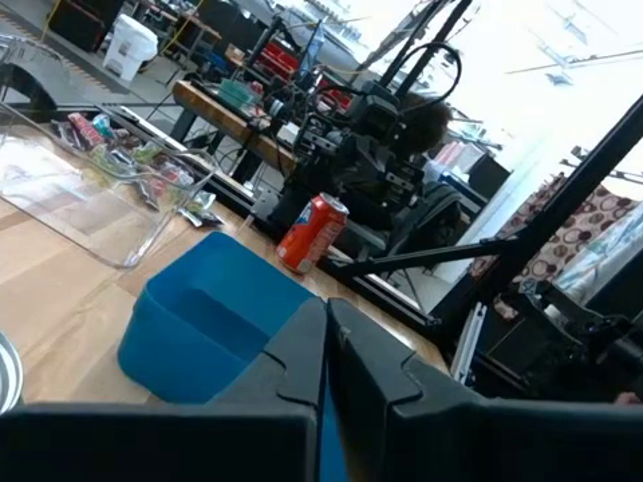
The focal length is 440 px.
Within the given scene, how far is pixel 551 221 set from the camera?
0.748 m

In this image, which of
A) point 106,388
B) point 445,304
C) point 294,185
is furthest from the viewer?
point 445,304

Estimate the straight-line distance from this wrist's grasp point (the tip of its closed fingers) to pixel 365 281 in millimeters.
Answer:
709

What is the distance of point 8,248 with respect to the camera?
33.4 centimetres

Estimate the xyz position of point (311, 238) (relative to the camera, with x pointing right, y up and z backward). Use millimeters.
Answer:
(-16, 3, -658)

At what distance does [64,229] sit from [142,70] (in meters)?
5.495

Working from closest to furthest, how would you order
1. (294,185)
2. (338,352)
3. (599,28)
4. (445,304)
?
(338,352)
(294,185)
(445,304)
(599,28)

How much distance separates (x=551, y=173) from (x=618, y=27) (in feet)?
4.413

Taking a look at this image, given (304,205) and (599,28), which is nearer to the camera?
(304,205)

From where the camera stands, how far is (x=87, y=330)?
31.7 cm

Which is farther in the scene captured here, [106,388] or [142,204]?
[142,204]

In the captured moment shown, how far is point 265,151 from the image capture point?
1.749 meters

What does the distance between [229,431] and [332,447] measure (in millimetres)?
291

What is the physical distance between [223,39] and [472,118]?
2878mm

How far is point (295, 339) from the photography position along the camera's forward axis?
0.079 meters

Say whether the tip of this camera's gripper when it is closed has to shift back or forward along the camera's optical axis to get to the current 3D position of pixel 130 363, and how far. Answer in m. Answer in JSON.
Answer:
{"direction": "forward", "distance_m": 0.187}

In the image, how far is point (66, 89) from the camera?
2.054ft

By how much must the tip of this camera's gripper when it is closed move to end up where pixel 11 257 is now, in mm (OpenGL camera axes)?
(-250, 7, -217)

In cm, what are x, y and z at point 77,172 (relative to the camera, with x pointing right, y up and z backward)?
(-23.6, 6.7, -40.0)

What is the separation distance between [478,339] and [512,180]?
14.190 ft

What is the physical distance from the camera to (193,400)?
0.298 m

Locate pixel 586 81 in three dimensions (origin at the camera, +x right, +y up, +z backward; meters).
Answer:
(2.540, 1.543, -4.350)

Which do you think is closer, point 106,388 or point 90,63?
point 106,388

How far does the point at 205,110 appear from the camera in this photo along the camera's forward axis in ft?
5.634

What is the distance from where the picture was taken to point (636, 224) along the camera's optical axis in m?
2.882

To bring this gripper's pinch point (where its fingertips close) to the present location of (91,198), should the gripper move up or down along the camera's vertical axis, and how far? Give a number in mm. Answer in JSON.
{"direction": "up", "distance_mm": 61}

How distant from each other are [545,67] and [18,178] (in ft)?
16.624
